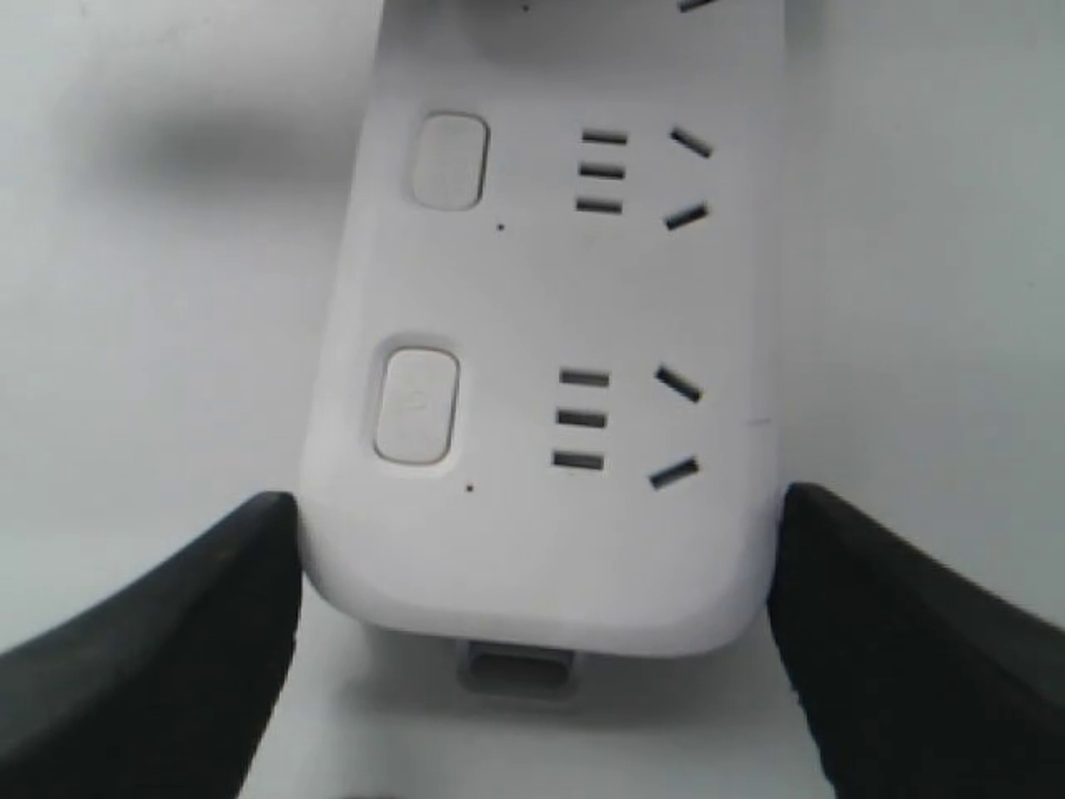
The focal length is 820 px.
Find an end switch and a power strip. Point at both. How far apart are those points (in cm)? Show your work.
End switch: pixel (416, 403), depth ≈ 10.8 cm
Power strip: pixel (549, 333), depth ≈ 11.0 cm
Difference in the image plane ≈ 2.0 cm
Depth difference = 11.0 - 10.8 = 0.2 cm
Total distance = √(difference in the image plane² + depth difference²) = √(2.0² + 0.2²) = 2.0 cm
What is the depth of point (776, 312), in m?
0.115
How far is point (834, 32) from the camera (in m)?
0.175
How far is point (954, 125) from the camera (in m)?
0.169
